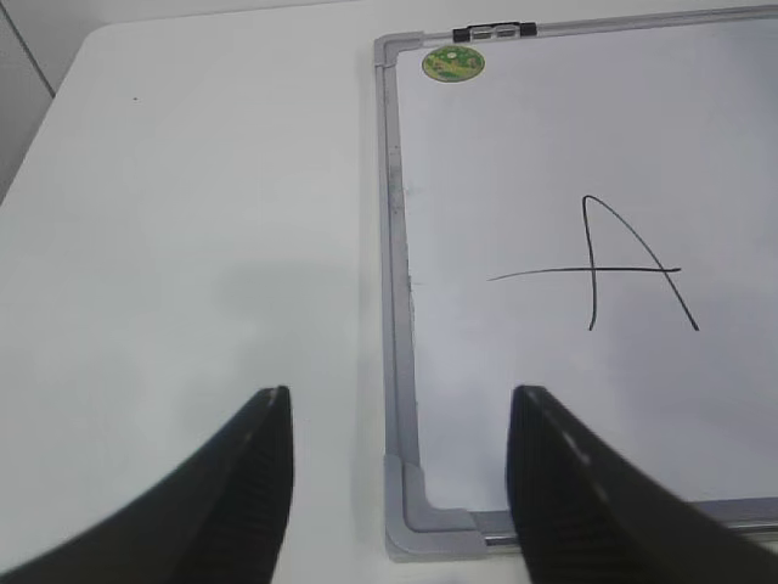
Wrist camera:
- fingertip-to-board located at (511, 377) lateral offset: 64mm to the right
